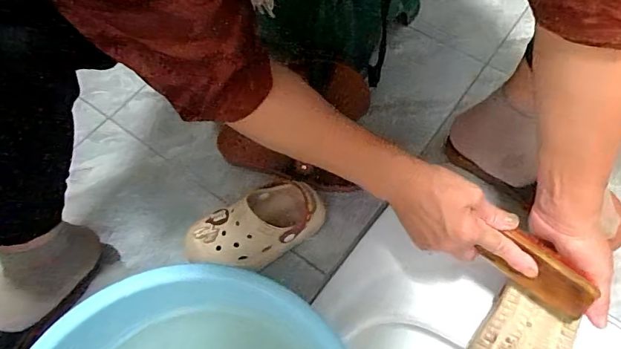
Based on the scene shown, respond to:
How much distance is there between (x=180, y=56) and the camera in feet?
0.975

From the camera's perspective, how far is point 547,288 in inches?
16.41

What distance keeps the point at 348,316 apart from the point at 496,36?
0.486m

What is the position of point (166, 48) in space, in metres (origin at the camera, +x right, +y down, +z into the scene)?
(-0.091, -0.080, 0.286)

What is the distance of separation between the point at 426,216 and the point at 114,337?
325mm

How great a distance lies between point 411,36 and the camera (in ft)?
2.281

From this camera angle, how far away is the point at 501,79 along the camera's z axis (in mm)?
669

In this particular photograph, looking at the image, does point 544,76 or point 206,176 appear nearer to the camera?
point 544,76

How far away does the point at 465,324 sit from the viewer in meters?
0.516

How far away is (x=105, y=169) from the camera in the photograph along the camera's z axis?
617 mm

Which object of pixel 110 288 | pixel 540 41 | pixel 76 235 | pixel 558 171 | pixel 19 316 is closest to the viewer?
pixel 540 41

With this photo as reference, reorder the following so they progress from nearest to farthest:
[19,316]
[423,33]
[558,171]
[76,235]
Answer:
[558,171] < [19,316] < [76,235] < [423,33]

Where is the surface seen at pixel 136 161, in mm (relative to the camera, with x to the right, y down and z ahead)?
(-238, -18, 616)

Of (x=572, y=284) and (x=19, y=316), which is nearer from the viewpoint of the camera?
(x=572, y=284)

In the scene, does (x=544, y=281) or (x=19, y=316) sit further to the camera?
(x=19, y=316)

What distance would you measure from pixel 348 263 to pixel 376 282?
0.040 m

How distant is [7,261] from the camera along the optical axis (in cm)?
49.4

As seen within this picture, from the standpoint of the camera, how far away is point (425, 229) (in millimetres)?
423

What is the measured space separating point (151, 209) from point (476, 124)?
41.6cm

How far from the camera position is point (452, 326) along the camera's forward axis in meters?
0.519

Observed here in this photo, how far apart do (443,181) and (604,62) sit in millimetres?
153

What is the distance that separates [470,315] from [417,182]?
207 mm

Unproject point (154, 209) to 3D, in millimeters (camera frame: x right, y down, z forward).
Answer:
(-199, 44, 576)
